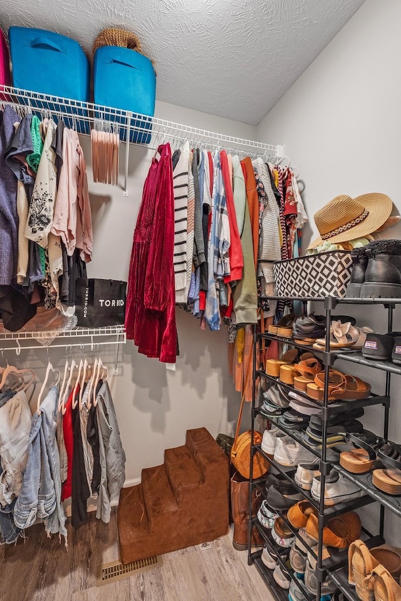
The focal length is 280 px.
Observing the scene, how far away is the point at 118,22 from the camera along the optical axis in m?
1.36

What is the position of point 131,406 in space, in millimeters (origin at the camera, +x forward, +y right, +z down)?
(1867, -454, 696)

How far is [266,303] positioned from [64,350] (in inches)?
48.0

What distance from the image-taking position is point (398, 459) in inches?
37.1

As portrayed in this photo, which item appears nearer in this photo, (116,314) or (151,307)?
(151,307)

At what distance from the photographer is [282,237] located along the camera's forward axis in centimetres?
159

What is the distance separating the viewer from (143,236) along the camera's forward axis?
1.52 metres

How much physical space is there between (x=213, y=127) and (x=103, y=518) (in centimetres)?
247

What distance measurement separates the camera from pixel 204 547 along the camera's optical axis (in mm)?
1562

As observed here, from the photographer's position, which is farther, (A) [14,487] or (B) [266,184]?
(B) [266,184]

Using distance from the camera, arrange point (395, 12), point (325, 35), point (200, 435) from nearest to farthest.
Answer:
point (395, 12)
point (325, 35)
point (200, 435)

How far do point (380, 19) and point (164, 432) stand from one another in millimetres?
2410

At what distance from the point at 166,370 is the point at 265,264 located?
977 mm

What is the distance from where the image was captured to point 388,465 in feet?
3.02

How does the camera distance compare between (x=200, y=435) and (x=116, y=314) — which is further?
(x=200, y=435)

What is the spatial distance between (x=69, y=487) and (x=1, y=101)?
1.87m

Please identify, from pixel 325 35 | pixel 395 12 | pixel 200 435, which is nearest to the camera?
pixel 395 12

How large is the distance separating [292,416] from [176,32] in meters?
1.93

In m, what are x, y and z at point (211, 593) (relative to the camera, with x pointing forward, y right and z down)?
(1.32, 0.05, 1.36)

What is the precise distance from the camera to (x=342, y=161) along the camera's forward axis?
1373 millimetres

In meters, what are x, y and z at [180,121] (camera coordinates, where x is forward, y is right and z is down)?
(1.92, -0.14, -1.21)

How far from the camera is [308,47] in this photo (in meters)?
1.47

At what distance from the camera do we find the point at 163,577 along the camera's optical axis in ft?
4.56
